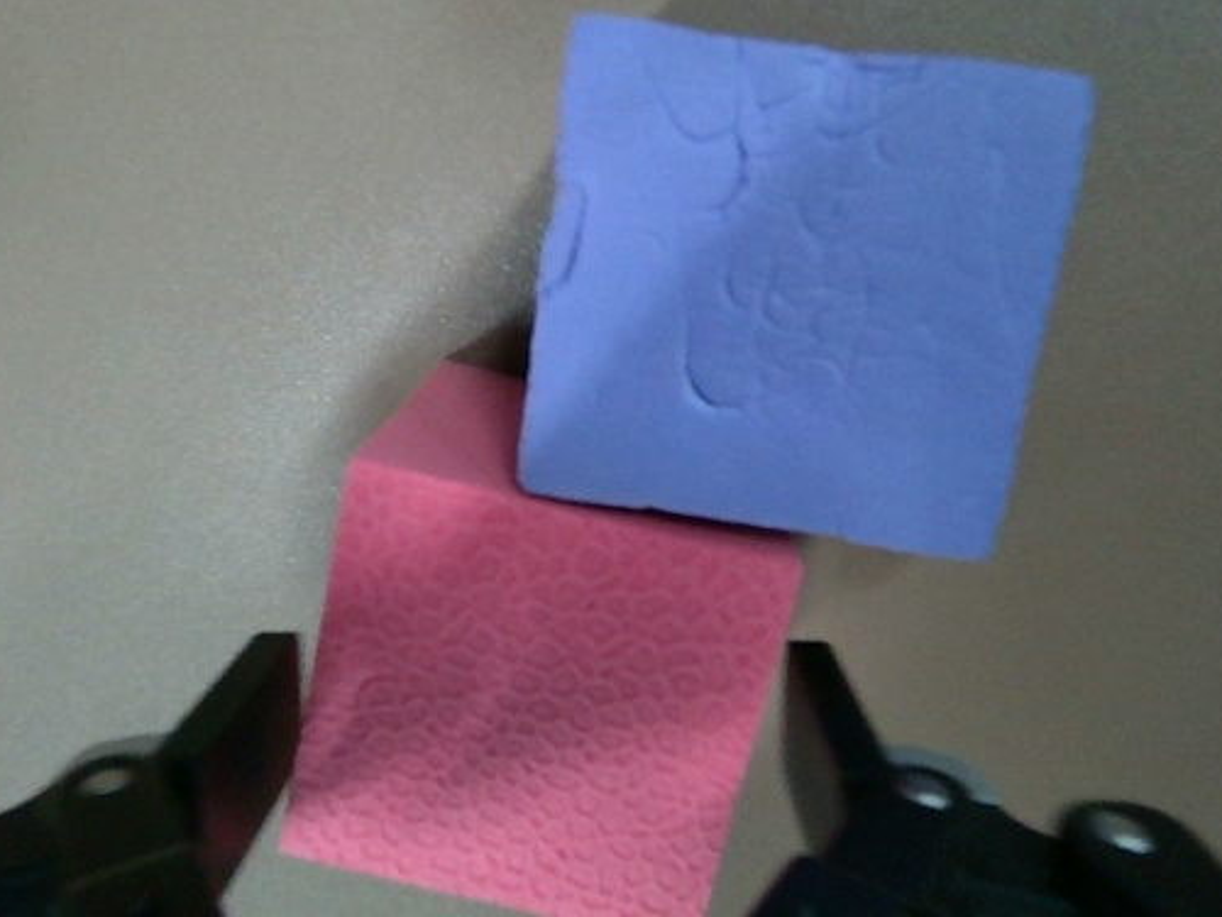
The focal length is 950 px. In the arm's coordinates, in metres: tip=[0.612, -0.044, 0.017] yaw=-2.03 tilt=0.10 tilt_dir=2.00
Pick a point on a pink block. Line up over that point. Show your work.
Pink block: pixel (534, 712)
Spot straight below the gripper: (542, 698)
Gap right in the picture: about 0.004 m
Gap up in the picture: about 0.020 m
Picture right, in the arm's axes = (cos(yaw), sin(yaw)) = (cos(-2.03), sin(-2.03)) = (-0.443, -0.896)
Picture up, in the arm's axes = (-sin(yaw), cos(yaw)) = (0.896, -0.443)
Move = gap right * picture right + gap up * picture up = 0.004 * (-0.443, -0.896) + 0.020 * (0.896, -0.443) = (0.016, -0.012) m
New position = tip + move = (0.612, -0.044) + (0.016, -0.012) = (0.628, -0.056) m
Length of the move = sqrt(0.016^2 + (-0.012)^2) = 0.02000 m
Lined up to begin with (within 0.02 m)? 0.02000 >= 0.02, so no
